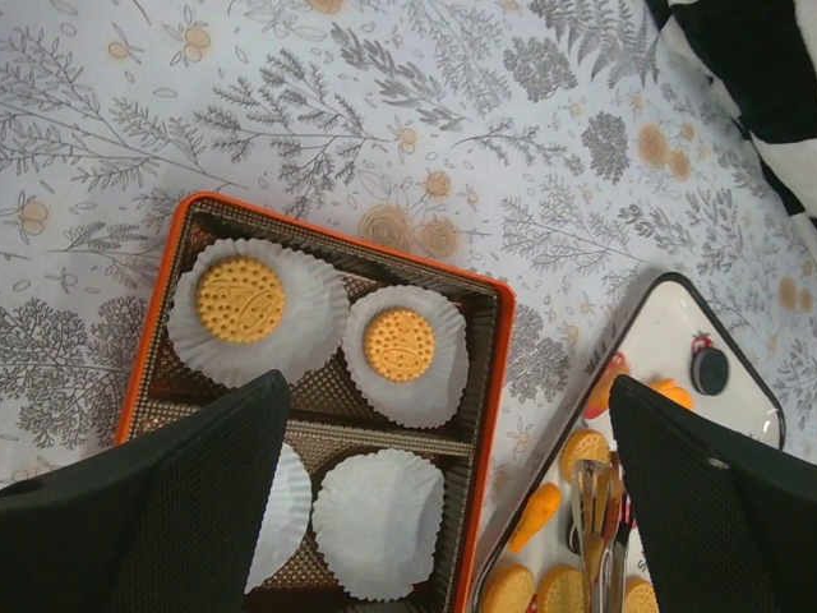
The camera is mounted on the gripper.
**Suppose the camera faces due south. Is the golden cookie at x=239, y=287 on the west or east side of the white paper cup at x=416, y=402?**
East.

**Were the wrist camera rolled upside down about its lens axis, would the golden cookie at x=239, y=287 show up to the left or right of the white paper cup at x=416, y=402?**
Right.

